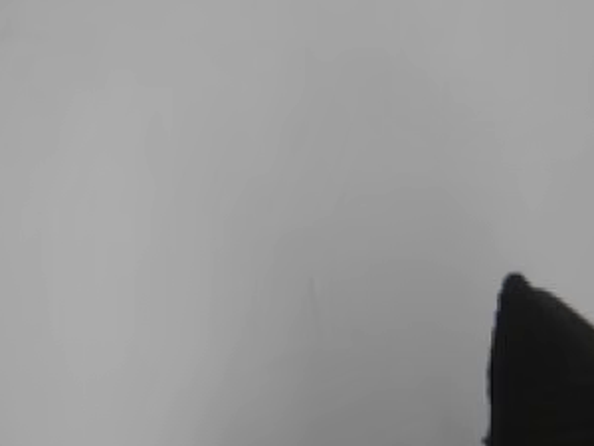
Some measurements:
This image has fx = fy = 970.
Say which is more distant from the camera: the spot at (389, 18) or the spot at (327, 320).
spot at (389, 18)

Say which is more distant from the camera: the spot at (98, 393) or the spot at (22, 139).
spot at (22, 139)

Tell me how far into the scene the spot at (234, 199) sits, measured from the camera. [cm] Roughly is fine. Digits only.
40

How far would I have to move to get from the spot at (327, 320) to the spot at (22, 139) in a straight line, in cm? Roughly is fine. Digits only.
15

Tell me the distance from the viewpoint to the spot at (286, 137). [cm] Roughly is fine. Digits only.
41

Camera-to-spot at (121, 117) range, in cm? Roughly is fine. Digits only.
42

